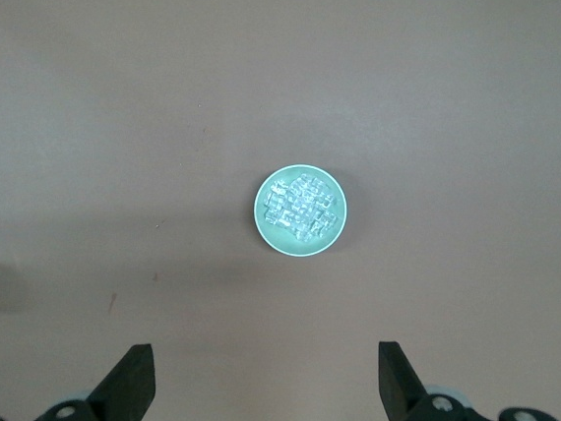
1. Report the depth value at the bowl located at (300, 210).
~58.0 cm
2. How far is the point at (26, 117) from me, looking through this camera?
~60.2 cm
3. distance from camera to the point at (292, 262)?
~61.8 cm
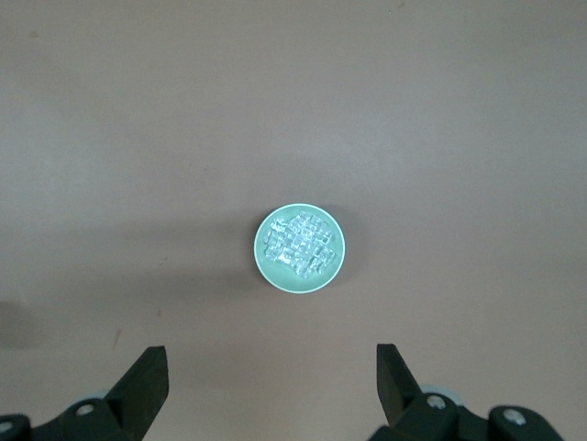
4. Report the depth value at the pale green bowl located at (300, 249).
~55.2 cm
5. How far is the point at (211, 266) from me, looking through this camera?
~58.3 cm
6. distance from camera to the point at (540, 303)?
~58.9 cm
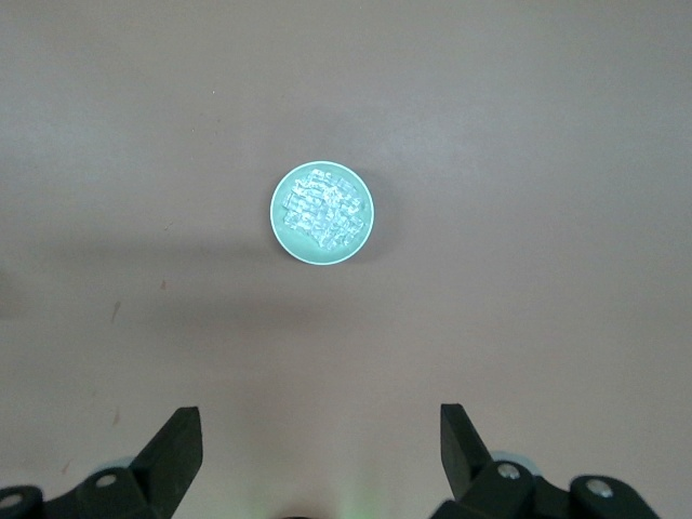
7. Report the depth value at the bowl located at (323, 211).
~56.8 cm
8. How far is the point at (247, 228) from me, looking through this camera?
~60.0 cm
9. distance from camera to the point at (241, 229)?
~60.0 cm
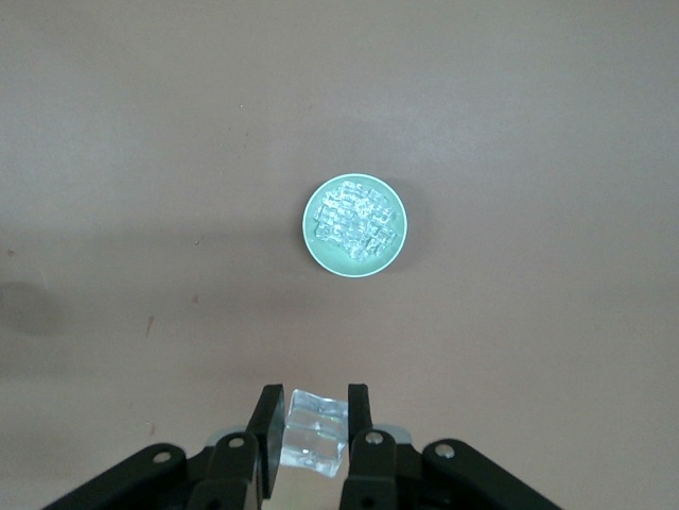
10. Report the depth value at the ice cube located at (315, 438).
~17.4 cm
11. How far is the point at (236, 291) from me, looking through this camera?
~60.8 cm
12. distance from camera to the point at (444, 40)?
~53.3 cm
